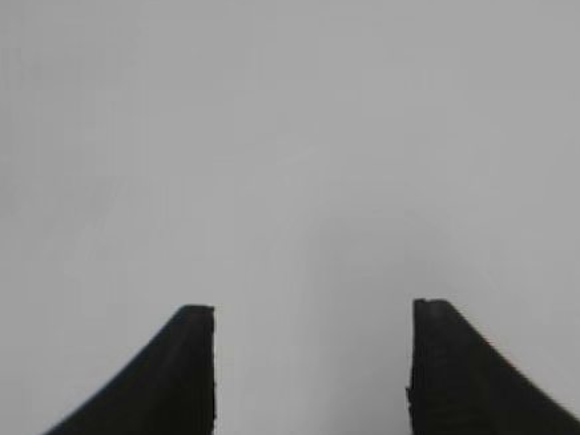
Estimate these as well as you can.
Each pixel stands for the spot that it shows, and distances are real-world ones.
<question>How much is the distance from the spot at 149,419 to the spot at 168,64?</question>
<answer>About 18.8 inches apart.</answer>
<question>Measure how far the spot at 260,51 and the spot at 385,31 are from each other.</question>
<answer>approx 4.2 inches</answer>
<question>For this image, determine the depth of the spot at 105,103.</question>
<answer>19.9 inches or so.</answer>
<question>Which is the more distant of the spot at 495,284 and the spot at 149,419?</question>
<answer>The spot at 495,284, I'd say.</answer>
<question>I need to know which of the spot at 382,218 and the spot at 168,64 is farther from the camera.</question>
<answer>That would be the spot at 168,64.</answer>
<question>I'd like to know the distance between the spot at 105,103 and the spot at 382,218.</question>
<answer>I'd say 9.1 inches.</answer>
